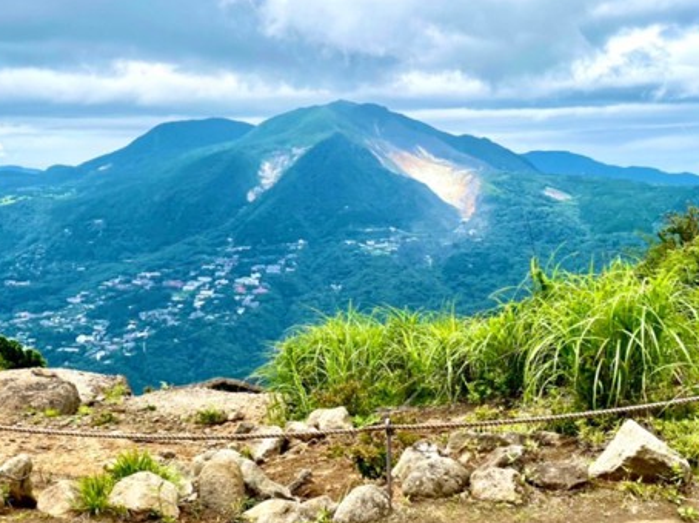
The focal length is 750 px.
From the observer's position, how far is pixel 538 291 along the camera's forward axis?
8072mm

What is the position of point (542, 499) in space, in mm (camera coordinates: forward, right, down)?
(5071, 1356, 1677)

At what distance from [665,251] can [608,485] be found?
302 inches

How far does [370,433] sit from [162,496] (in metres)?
1.64

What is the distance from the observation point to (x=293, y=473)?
6338 mm

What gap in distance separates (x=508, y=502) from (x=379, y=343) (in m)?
4.00

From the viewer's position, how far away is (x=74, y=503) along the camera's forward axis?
5483 millimetres

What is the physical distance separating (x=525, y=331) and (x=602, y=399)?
4.61 feet

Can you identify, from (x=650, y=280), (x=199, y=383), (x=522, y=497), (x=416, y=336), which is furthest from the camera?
(x=199, y=383)

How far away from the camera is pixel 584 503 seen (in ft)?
16.2

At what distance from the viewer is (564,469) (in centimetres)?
527

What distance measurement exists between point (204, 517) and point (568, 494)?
259cm

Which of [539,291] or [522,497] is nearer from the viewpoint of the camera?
[522,497]

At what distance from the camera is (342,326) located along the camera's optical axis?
9.36 metres

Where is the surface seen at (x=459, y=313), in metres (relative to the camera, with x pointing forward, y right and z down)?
(9.15, 1.37, 0.65)

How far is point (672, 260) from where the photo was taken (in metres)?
9.95

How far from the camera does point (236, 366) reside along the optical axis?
7390 cm

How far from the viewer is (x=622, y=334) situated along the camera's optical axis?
6.37 meters

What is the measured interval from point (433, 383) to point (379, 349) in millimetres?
1088

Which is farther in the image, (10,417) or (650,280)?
(10,417)

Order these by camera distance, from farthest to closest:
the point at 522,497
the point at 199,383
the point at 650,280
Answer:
the point at 199,383 → the point at 650,280 → the point at 522,497

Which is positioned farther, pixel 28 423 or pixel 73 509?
pixel 28 423

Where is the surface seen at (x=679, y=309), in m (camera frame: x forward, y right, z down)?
(7.16, 3.31, 0.49)
